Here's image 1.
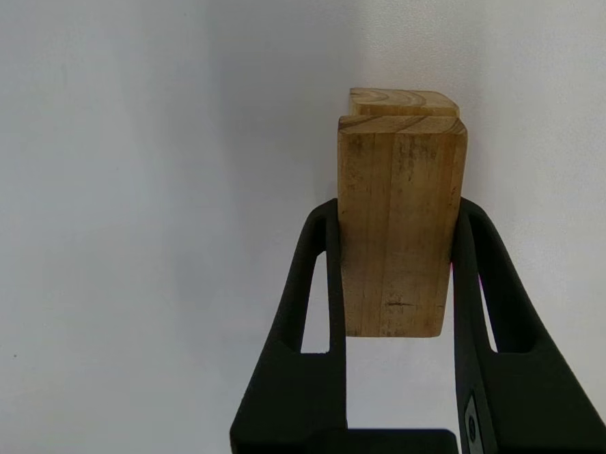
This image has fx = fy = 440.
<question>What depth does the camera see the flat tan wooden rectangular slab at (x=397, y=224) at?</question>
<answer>Its depth is about 12.0 centimeters.</answer>
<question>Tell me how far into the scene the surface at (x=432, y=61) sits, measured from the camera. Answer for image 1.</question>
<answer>16.2 centimeters or so.</answer>
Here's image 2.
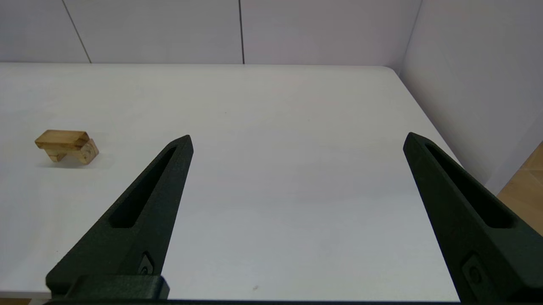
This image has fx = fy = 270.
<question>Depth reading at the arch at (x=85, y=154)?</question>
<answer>It's roughly 40.3 centimeters from the lens.</answer>
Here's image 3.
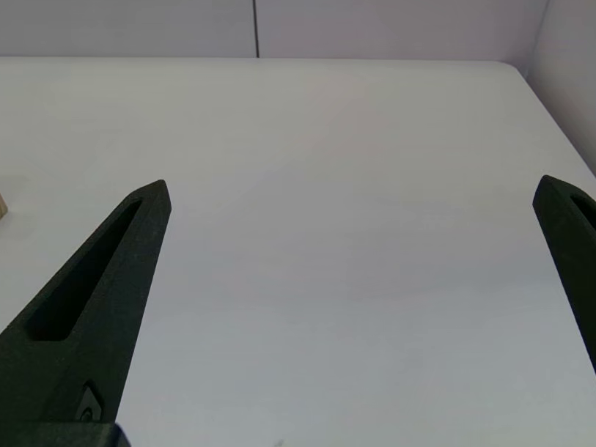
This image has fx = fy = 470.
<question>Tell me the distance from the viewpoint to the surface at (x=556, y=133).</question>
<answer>I'd say 52.7 centimeters.</answer>
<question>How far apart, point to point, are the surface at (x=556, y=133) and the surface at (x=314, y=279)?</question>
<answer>Somewhere around 35.5 centimeters.</answer>
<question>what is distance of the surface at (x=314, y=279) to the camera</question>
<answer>About 36.7 centimeters from the camera.</answer>
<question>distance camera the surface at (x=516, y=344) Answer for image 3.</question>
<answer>I'd estimate 31.9 centimeters.</answer>
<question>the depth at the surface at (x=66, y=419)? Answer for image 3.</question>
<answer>7.2 centimeters or so.</answer>
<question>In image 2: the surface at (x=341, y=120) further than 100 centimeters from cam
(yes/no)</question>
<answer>No.</answer>
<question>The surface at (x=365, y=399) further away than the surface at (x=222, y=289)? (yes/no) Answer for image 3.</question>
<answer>No.</answer>
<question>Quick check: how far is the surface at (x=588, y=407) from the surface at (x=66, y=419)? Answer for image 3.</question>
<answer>Around 31.0 centimeters.</answer>
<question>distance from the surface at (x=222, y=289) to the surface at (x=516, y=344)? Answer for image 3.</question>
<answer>Approximately 21.2 centimeters.</answer>
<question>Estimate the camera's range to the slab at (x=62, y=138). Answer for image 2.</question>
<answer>It's about 39.4 centimeters away.</answer>
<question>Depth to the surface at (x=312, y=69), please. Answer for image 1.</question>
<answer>Roughly 16.5 centimeters.</answer>
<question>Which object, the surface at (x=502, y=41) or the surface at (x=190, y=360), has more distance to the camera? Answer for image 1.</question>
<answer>I'd go with the surface at (x=190, y=360).</answer>
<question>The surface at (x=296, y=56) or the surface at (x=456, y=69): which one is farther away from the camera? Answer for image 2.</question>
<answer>The surface at (x=296, y=56), it's more distant.</answer>
